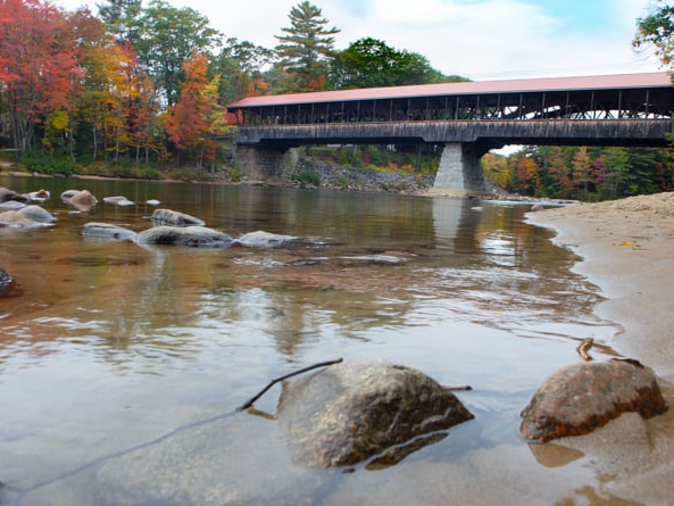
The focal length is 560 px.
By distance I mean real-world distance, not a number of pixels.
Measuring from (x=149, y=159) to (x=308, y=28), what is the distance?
21.4 m

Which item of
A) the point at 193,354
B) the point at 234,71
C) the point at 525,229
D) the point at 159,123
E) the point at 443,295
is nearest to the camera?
the point at 193,354

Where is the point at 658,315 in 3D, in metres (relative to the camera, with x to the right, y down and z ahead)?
(1.98, 0.38, 3.46)

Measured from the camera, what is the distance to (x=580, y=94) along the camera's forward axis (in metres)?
32.5

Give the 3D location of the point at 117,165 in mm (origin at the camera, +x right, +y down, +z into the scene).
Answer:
(-14675, -5854, 37732)

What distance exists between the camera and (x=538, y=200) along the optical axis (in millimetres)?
39957

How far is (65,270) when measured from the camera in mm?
4843

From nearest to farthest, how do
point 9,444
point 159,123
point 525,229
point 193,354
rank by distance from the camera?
1. point 9,444
2. point 193,354
3. point 525,229
4. point 159,123

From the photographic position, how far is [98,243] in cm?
658

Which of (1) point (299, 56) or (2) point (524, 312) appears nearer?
(2) point (524, 312)

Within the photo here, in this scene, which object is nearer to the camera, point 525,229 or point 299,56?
point 525,229

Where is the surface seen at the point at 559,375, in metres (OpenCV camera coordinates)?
(0.81, 0.45, 2.04)

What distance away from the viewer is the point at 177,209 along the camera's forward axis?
42.8 feet

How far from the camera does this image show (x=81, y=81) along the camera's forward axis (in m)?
36.6

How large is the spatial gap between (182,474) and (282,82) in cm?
5589

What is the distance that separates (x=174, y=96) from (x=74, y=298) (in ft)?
151

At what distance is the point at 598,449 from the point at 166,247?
5.61 meters

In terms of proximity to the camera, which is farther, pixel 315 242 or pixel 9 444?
pixel 315 242

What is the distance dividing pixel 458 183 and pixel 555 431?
35172 mm

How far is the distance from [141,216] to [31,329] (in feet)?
26.4

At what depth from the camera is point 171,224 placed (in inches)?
361

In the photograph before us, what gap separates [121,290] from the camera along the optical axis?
409 centimetres

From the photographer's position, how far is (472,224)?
500 inches
